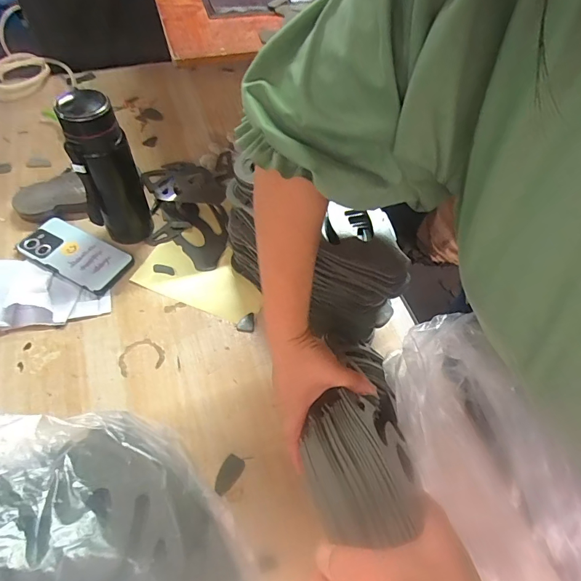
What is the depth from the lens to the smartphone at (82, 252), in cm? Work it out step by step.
Edge pixels: (31, 233), (120, 278)
True span across the view ≈ 15.5 cm
Span in the image = √((120 - 31)² + (278 - 233)²) = 100 px
Focal length ≈ 400 px
Distance = focal length × true span / span in the image = 400 × 15.5 / 100 = 62.0 cm
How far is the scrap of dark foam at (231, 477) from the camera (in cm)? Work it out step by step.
Edge pixels: (239, 456), (217, 494)
True span across the view ≈ 5.0 cm
Span in the image = √((239 - 217)² + (494 - 456)²) = 44 px
Distance = focal length × true span / span in the image = 400 × 5.0 / 44 = 45.5 cm
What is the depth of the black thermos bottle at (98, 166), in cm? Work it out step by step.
Edge pixels: (76, 88), (131, 244)
True span across the view ≈ 23.6 cm
Span in the image = √((131 - 76)² + (244 - 88)²) = 165 px
Distance = focal length × true span / span in the image = 400 × 23.6 / 165 = 57.2 cm
